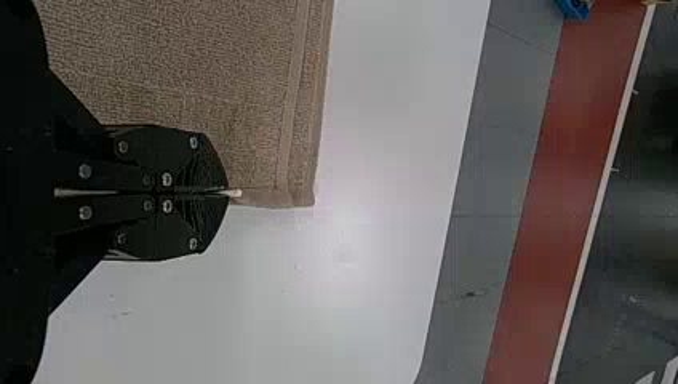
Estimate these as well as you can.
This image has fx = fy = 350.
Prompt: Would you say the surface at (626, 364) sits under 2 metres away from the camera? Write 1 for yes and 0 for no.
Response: 0

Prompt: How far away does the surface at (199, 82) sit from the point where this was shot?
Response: 0.20 metres.

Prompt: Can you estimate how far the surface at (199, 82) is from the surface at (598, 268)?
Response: 3.11 metres.

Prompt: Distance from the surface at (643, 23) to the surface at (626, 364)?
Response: 3.02 metres.

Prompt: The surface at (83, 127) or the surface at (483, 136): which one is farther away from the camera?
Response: The surface at (483, 136).

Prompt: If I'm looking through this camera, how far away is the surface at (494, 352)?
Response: 2.00 metres.

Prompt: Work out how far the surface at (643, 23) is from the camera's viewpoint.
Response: 2.12 metres.

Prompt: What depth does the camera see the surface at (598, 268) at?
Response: 2.53 metres.

